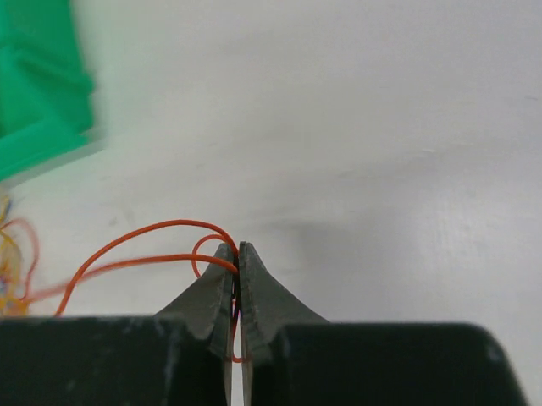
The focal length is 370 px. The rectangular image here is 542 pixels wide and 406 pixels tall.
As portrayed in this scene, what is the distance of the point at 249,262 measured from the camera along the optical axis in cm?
11.6

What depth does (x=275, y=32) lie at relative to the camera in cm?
24.7

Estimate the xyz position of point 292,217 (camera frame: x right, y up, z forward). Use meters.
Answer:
(0.013, -0.009, 0.238)

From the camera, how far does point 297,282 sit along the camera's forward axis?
23.5 cm

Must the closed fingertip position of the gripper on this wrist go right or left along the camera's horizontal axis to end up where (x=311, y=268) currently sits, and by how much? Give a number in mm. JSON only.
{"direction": "right", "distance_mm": 41}

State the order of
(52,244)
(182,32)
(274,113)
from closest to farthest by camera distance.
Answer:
(274,113)
(182,32)
(52,244)

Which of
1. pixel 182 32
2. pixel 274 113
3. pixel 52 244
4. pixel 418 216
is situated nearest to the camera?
pixel 418 216

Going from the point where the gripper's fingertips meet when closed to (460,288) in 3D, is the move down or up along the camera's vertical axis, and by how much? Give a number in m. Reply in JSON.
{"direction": "down", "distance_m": 0.030}

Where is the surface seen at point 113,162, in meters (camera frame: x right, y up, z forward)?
(-0.126, 0.032, 0.277)

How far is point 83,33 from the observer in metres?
0.29

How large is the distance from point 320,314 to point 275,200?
77 mm

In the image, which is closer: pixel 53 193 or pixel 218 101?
pixel 218 101

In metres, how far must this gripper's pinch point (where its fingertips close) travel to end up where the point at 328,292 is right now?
0.10

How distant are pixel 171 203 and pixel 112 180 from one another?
0.188ft

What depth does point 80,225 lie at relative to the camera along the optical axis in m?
0.28

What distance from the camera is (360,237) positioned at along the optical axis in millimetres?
226

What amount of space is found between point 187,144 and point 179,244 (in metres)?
0.07

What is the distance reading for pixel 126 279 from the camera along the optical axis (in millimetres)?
269

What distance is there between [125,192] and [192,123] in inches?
2.98

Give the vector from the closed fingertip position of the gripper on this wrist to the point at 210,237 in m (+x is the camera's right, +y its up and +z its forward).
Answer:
(-0.027, -0.007, 0.104)

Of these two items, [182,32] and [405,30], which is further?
[182,32]

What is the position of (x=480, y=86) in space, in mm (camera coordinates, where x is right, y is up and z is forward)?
(117, 66, 213)

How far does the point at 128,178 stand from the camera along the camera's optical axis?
10.75 inches

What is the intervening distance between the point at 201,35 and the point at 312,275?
0.19 meters

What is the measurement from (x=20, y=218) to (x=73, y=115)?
119mm

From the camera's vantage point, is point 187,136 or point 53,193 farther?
point 53,193

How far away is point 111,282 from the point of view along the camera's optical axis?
272 millimetres
